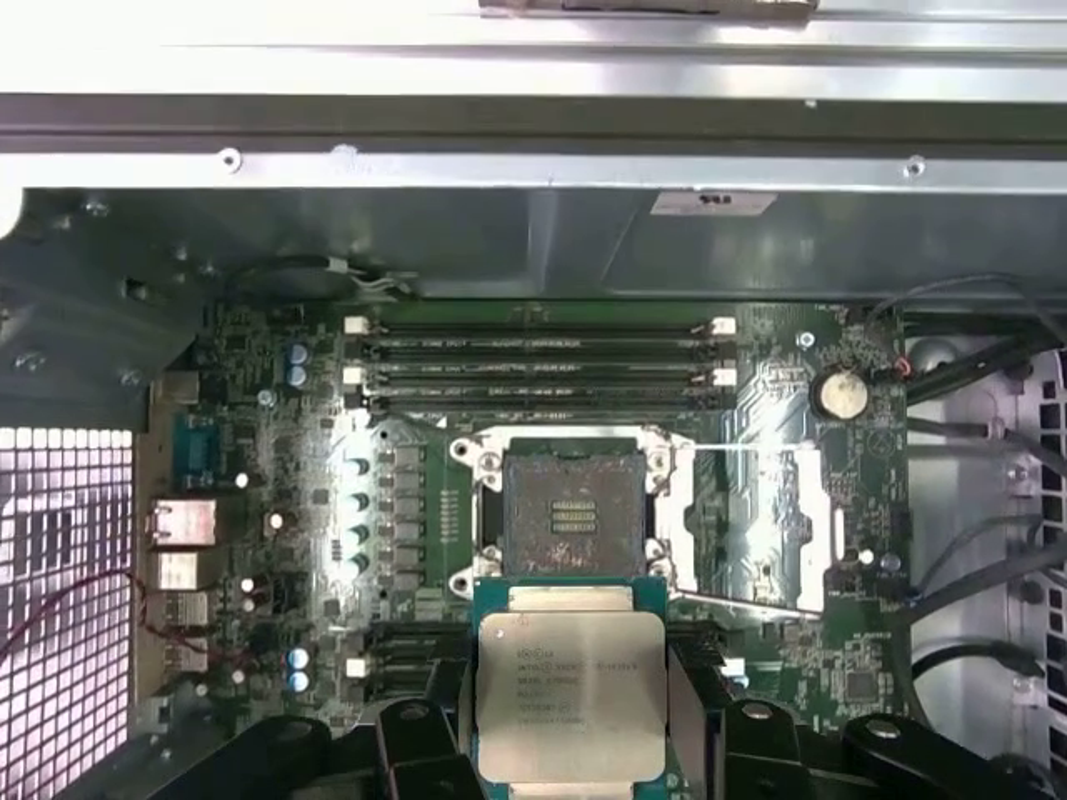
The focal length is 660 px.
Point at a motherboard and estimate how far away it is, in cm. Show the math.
Position in the image: (384, 457)
Edges: (157, 516), (907, 514)
Apparent size = √((907 − 157)² + (516 − 514)²) = 750 px
Real size ≈ 30.1 cm
Depth = focal length × real size / apparent size = 660 × 30.1 / 750 = 26.5 cm
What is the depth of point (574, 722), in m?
0.145
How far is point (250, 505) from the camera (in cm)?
27.6
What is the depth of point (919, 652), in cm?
29.1
